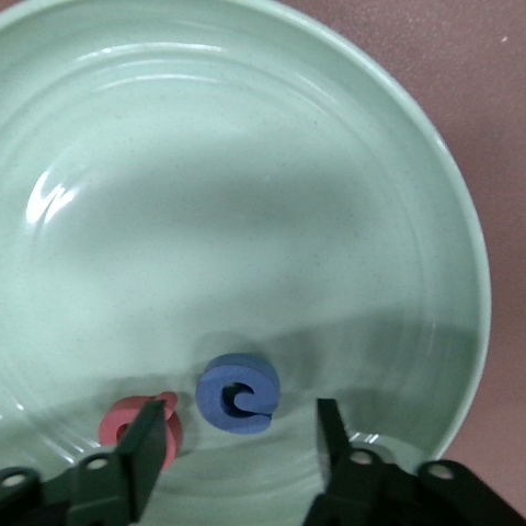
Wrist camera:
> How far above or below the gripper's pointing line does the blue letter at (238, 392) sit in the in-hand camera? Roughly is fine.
1 cm up
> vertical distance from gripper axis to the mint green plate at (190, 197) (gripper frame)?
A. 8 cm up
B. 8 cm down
A
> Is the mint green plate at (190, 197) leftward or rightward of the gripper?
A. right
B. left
B
